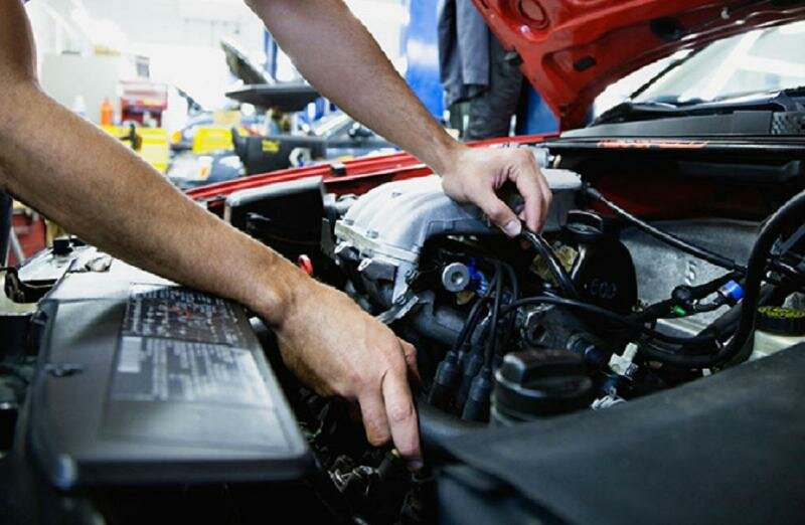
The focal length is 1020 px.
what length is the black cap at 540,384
~7.0 cm
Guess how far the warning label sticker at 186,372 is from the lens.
~76.9 cm
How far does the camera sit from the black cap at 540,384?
~74.6 cm
